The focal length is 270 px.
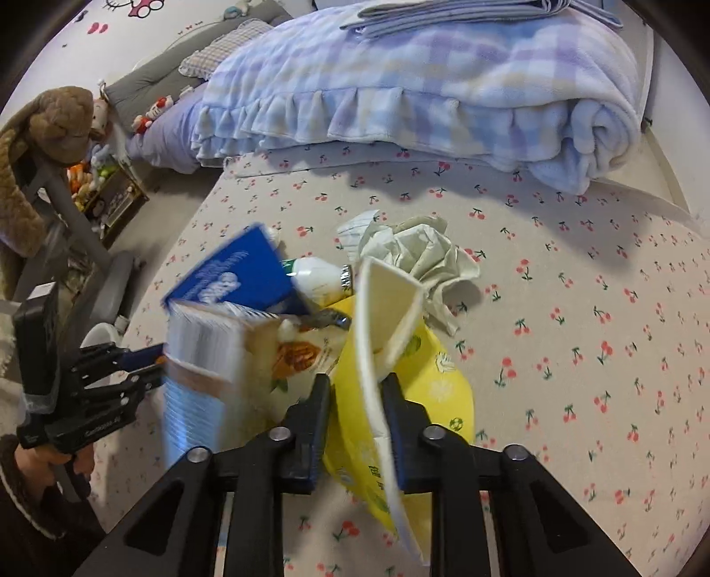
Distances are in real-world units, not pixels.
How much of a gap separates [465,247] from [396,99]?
136mm

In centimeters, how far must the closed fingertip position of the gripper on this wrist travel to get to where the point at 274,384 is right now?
4.7

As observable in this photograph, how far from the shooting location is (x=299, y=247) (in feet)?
0.774

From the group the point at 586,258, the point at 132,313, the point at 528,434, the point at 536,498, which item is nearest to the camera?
the point at 536,498

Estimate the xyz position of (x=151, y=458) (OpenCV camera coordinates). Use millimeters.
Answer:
(-196, 140, 178)

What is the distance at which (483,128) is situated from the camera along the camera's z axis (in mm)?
167

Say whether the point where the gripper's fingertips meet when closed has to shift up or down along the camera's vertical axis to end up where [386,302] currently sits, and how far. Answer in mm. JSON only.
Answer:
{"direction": "up", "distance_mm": 41}

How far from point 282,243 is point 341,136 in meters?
0.117

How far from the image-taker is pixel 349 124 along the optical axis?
207 millimetres

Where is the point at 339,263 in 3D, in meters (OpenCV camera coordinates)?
(-0.014, -0.039, 0.218)

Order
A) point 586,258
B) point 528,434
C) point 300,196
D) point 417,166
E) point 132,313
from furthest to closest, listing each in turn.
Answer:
point 132,313, point 300,196, point 417,166, point 586,258, point 528,434

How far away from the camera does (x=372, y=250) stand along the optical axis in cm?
16.1

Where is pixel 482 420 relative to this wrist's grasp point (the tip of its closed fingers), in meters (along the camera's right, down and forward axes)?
(0.074, 0.028, 0.014)

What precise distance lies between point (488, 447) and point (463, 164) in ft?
0.799

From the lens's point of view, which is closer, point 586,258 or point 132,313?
point 586,258

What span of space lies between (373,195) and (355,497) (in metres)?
0.247

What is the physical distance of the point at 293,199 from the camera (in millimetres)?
270

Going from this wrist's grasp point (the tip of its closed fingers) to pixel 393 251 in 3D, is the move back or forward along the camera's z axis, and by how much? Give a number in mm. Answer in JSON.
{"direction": "forward", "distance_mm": 30}

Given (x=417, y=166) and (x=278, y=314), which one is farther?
(x=417, y=166)

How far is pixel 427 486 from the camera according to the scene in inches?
2.45

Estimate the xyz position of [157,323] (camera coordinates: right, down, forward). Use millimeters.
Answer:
(-222, 12, 246)

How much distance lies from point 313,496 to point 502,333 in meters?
0.163

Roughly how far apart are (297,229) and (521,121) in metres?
0.219

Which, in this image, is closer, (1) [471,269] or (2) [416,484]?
(2) [416,484]

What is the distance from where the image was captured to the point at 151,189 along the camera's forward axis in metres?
1.286

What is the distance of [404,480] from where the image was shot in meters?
0.063

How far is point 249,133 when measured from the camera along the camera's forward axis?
1.031 feet
